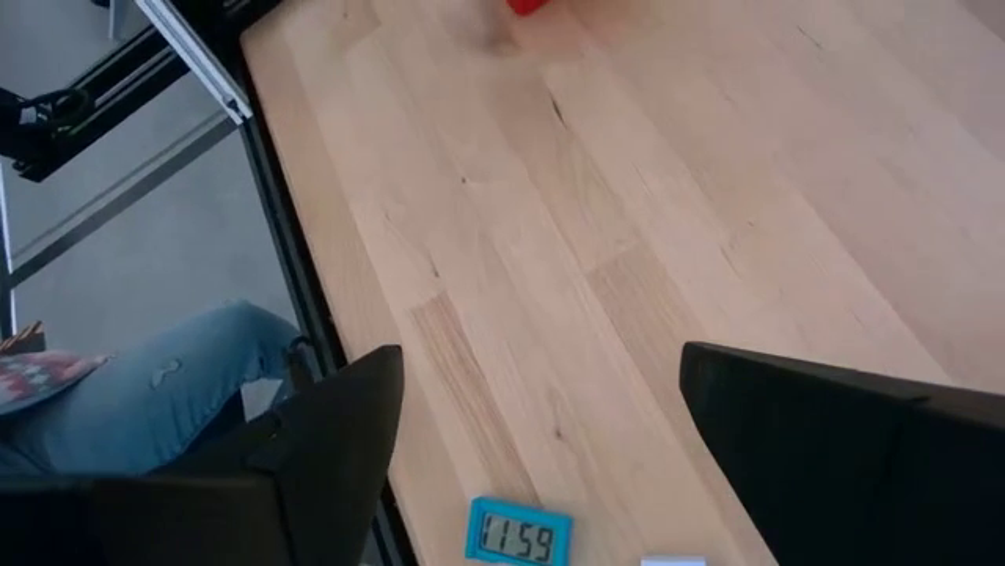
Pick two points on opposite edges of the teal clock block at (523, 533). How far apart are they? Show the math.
Actual size ≈ 6.5 cm
Endpoints: (466, 527), (571, 538)
Size in the image = √((571 − 466)² + (538 − 527)²) = 106 px
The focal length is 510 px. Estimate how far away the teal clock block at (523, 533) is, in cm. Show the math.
Depth = focal length × actual size / size in the image = 510 × 6.5 / 106 = 31.3 cm
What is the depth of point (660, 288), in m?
0.33
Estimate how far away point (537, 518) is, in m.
0.31
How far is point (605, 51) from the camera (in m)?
0.38
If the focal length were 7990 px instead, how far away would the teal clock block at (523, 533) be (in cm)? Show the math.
Depth = focal length × actual size / size in the image = 7990 × 6.5 / 106 = 490.0 cm
